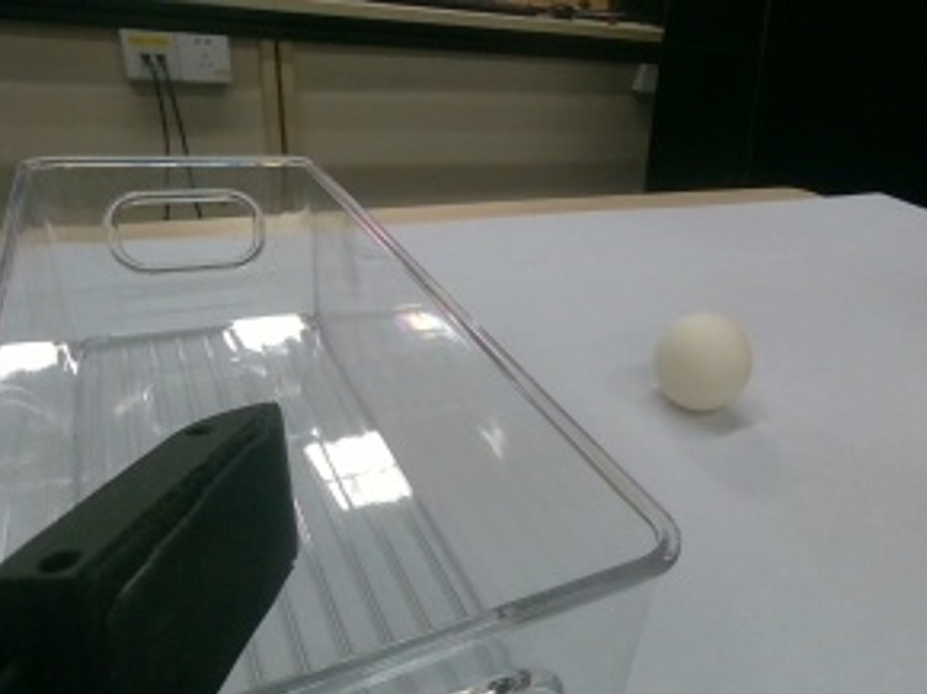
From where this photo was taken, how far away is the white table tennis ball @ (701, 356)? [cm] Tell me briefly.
Somewhere near 27.0 cm.
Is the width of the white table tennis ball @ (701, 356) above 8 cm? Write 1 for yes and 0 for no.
0
